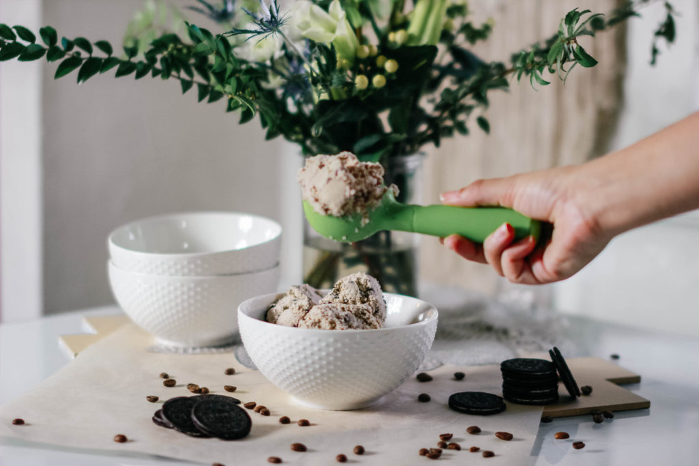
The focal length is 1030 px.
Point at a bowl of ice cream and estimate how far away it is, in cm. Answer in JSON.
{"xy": [337, 344], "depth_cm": 70.2}
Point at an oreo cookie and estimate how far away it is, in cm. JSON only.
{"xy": [221, 419], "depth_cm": 69.7}
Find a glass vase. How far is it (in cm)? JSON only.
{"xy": [376, 248], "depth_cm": 93.4}
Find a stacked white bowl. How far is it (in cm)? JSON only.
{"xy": [193, 273], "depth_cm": 84.4}
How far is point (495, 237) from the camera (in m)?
0.739
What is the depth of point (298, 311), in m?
0.743
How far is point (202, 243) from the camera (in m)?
0.979
